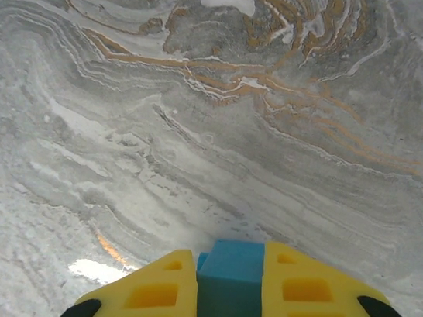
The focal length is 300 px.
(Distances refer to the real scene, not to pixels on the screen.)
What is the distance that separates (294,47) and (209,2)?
3.7 centimetres

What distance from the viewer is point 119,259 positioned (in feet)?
0.406

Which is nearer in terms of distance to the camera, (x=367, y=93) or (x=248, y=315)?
(x=248, y=315)

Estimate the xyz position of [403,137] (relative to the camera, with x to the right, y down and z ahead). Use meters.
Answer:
(0.073, -0.008, 0.111)

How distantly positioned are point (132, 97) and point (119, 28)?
0.028 meters

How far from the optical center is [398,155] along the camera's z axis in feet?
0.365

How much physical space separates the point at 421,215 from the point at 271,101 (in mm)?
71

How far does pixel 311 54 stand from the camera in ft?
0.372

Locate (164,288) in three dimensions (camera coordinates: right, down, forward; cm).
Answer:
(-1.1, 3.0, 7.2)

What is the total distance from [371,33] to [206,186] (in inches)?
3.40

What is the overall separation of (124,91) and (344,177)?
9.2 cm

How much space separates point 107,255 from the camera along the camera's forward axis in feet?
0.408

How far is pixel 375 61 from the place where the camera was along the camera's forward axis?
11.1 cm

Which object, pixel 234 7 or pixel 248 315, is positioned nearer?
pixel 248 315

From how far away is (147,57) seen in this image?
12.0 cm

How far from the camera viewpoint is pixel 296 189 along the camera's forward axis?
0.116 m

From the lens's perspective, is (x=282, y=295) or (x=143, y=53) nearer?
(x=282, y=295)

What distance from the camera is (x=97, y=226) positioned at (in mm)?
124

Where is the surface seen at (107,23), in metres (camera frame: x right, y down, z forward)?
(-0.042, -0.054, 0.122)

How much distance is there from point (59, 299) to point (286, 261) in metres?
0.099

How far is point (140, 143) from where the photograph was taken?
12.2 centimetres
